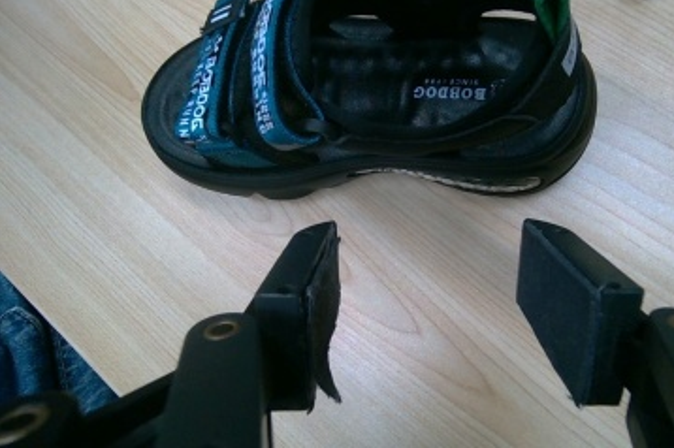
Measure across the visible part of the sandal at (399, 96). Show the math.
Real size: about 18.6 cm
Edges: (145, 96), (595, 96)
Apparent size = 595 - 145 = 450 px
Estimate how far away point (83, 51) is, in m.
0.234
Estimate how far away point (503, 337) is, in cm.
17.5
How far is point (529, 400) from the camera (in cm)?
17.0
